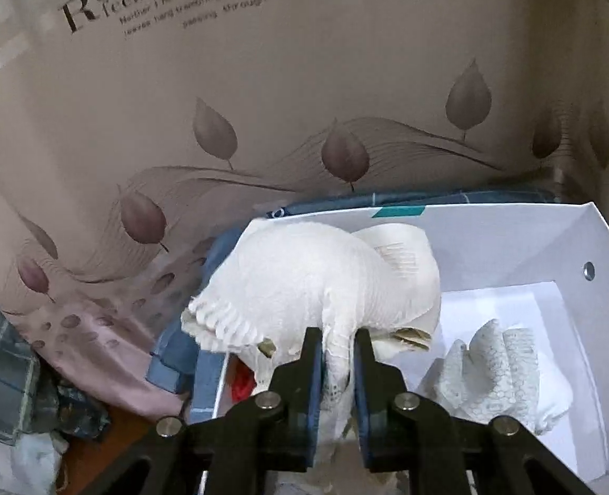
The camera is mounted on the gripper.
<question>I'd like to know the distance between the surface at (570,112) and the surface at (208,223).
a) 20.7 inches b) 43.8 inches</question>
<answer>a</answer>
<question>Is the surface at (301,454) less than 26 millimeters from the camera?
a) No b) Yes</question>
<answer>a</answer>
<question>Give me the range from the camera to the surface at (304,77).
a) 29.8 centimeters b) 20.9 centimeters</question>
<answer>a</answer>
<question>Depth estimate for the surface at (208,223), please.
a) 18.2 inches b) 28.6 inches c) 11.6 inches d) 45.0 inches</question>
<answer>a</answer>
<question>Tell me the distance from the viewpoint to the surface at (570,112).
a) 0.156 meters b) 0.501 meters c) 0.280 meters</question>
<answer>c</answer>
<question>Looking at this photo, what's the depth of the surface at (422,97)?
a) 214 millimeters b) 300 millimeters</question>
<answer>b</answer>
